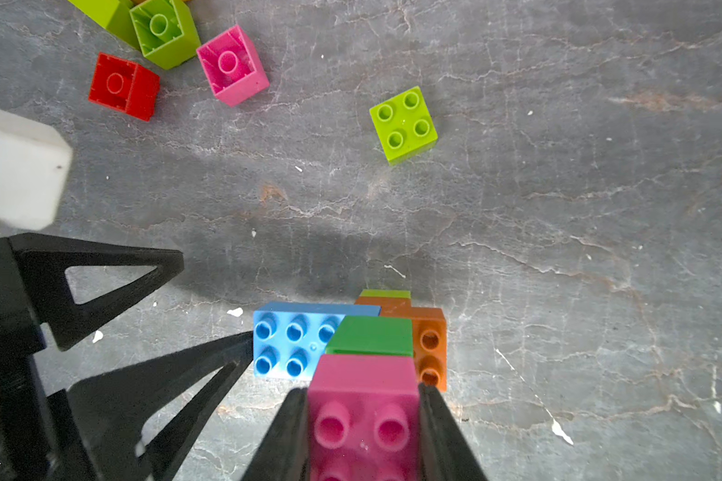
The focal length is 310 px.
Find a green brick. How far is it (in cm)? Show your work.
Position in the image: (402, 121)
Endpoints: (393, 97), (415, 154)
Span in pixels = √((415 − 393)² + (154 − 97)²) = 61 px
Real span ≈ 3.4 cm
Depth = focal length × real span ÷ span in pixels = 310 × 3.4 ÷ 61 = 17.3 cm
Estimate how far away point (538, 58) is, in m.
0.19
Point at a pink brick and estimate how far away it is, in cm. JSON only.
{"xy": [230, 60], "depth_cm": 20.0}
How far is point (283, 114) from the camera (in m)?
0.21
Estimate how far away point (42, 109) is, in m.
0.24
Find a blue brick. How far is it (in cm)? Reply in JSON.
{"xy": [295, 328], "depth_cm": 15.3}
